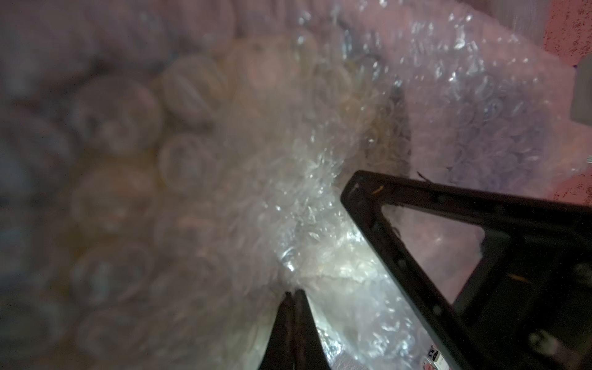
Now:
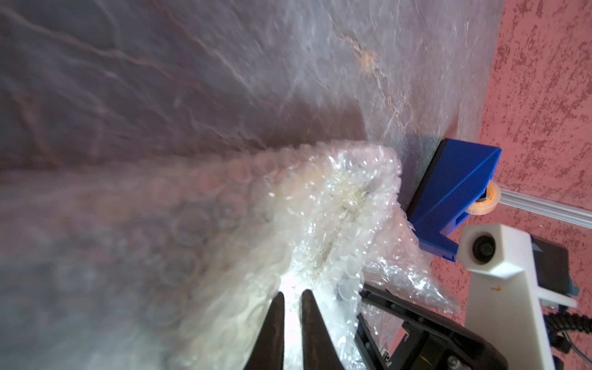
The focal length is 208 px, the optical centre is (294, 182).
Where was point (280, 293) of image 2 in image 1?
moved
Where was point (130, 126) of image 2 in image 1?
out of view
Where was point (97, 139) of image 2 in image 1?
out of view
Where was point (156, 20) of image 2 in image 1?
out of view
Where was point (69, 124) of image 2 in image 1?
out of view
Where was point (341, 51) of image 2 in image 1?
out of view
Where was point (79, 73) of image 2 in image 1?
out of view
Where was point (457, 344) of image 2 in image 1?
moved
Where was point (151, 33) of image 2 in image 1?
out of view
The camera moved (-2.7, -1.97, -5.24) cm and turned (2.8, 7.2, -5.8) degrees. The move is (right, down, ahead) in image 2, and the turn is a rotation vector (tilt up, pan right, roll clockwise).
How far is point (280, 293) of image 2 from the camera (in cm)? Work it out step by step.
Match in image 1: it moved, so can't triangulate
Estimated depth ≈ 9.1 cm
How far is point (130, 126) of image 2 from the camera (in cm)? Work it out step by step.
Match in image 1: out of view, so can't triangulate
Estimated depth ≈ 5.9 cm
